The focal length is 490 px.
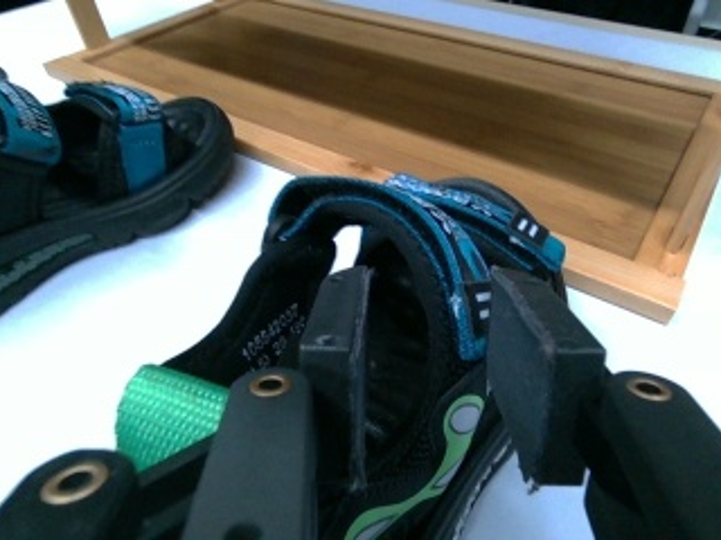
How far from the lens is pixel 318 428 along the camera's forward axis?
6.9 centimetres

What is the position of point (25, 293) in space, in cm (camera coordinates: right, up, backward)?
(-15.2, -1.1, -22.7)

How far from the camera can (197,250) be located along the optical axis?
244mm

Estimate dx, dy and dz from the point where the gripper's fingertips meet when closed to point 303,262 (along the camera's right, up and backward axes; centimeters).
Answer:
(-2.8, 0.9, -1.9)

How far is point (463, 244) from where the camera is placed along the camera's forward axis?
0.362ft

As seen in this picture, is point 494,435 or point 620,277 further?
point 620,277

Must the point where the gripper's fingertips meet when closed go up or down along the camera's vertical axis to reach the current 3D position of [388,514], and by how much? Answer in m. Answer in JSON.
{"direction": "down", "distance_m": 0.047}

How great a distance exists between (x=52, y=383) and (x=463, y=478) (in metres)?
0.166

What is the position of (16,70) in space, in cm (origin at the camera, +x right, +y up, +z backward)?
(-28.6, 16.6, -41.7)

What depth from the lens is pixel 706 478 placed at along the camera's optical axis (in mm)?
49

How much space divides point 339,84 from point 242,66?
0.086 m

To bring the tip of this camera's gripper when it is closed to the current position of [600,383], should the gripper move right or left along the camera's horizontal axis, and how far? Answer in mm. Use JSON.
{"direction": "right", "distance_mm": 20}

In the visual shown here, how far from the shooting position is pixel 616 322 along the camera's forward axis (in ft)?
0.638

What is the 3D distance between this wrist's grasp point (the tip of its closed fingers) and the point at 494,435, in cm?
4.1

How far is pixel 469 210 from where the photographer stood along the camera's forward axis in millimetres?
144

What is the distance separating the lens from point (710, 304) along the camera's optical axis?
19.7cm

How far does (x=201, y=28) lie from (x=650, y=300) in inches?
17.02

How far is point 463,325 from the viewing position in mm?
98

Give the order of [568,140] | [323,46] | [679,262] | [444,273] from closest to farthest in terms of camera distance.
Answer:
1. [444,273]
2. [679,262]
3. [568,140]
4. [323,46]

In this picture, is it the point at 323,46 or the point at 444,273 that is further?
the point at 323,46

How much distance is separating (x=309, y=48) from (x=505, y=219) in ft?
1.035

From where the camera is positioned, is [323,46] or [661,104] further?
[323,46]

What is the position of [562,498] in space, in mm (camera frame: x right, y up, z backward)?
(63, -72, -150)

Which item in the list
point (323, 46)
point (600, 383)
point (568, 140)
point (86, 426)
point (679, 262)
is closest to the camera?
point (600, 383)

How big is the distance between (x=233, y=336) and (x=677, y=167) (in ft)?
0.841

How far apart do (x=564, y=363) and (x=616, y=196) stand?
21.1 centimetres

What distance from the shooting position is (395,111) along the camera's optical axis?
319 millimetres
